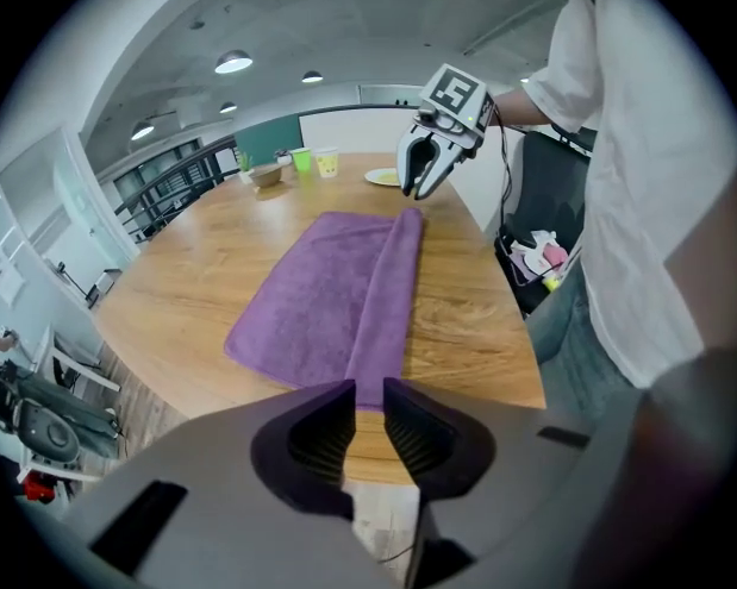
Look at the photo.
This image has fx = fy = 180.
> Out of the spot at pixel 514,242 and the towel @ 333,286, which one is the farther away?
Probably the spot at pixel 514,242.
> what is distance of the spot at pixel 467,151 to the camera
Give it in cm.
That's 20.2 cm.
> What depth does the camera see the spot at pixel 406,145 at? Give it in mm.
The camera is 231 mm from the spot at pixel 406,145.
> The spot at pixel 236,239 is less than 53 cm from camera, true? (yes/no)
Yes
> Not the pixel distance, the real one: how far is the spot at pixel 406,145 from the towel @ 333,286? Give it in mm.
About 248 mm.
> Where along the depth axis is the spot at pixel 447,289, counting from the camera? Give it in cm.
I'd say 21.0 cm.
